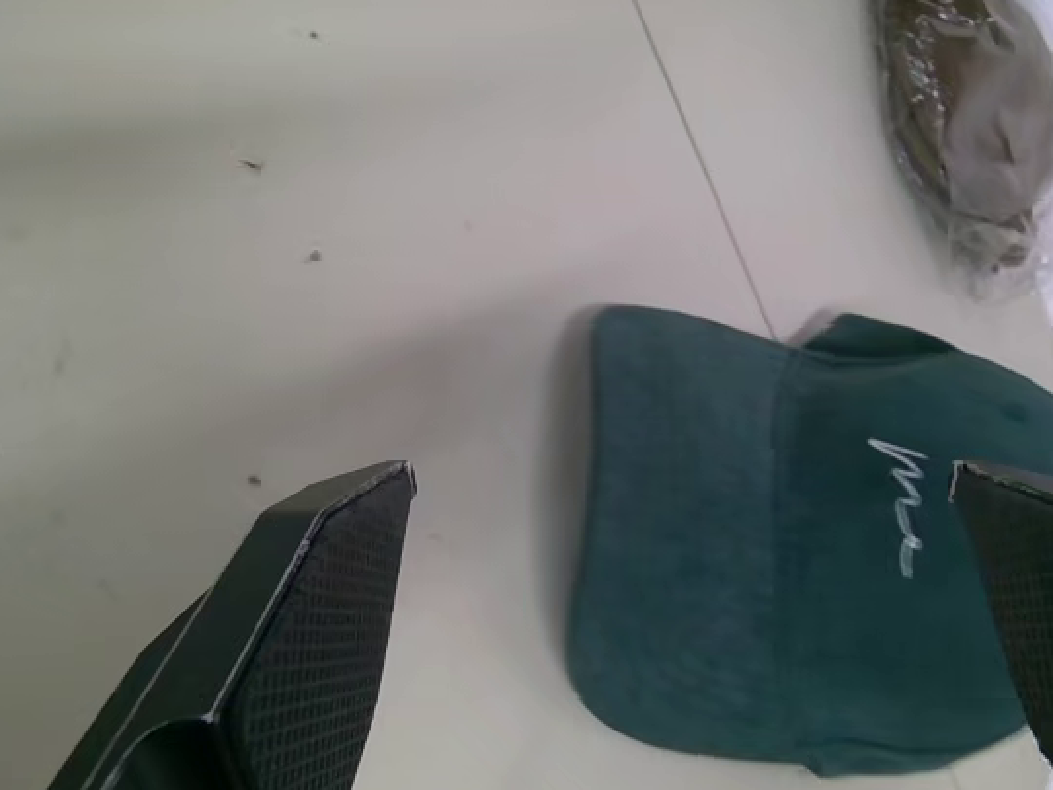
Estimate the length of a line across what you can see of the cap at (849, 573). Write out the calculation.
Real size ≈ 18.4 cm
Endpoints: (834, 776), (868, 321)
Apparent size = sqrt((868 - 834)^2 + (776 - 321)^2) = 456 px
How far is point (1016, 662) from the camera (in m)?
0.09
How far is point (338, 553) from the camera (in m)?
0.08
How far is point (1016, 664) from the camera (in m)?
0.09
